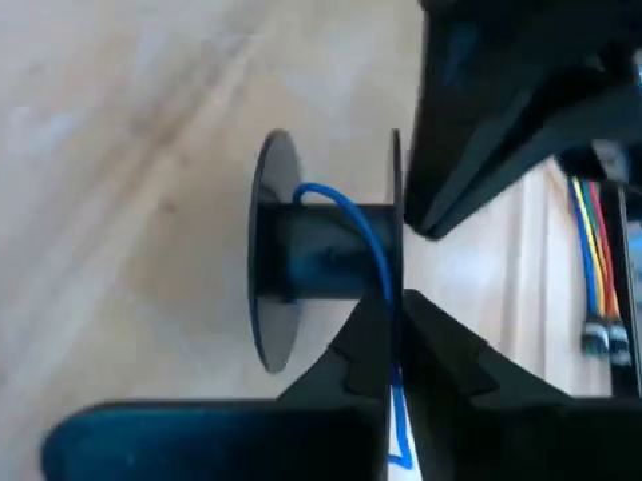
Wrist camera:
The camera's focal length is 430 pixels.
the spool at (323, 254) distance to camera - 11 centimeters
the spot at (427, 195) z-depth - 13 centimeters
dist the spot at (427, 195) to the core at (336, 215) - 3 centimeters
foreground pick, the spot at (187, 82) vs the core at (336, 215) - The core at (336, 215)
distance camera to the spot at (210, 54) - 15 centimeters
